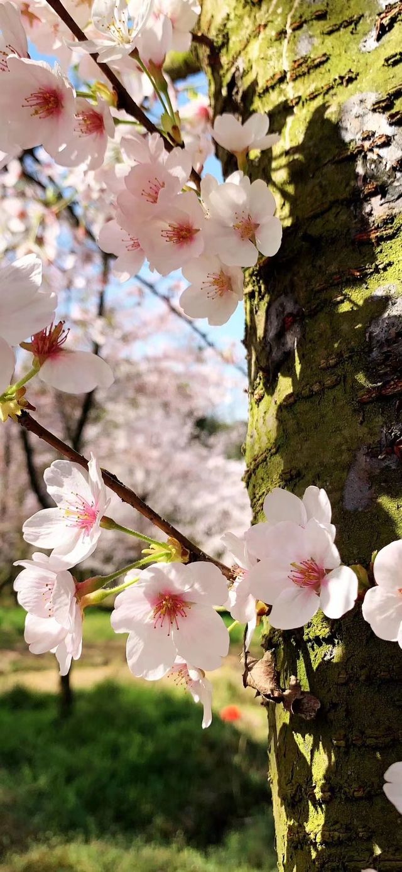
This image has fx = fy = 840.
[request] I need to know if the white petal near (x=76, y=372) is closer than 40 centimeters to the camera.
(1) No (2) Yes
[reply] 2
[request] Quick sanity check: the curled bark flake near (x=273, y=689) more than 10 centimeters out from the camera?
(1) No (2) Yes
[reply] 2
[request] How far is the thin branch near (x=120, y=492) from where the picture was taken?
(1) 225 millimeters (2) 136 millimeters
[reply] 1
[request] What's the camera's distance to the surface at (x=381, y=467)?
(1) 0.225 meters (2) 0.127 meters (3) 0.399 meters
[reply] 1
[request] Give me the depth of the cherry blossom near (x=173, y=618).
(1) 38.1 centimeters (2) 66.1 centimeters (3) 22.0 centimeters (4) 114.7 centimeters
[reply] 3
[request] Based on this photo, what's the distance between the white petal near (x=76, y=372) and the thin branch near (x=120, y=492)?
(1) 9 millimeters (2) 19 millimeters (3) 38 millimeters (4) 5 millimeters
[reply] 3
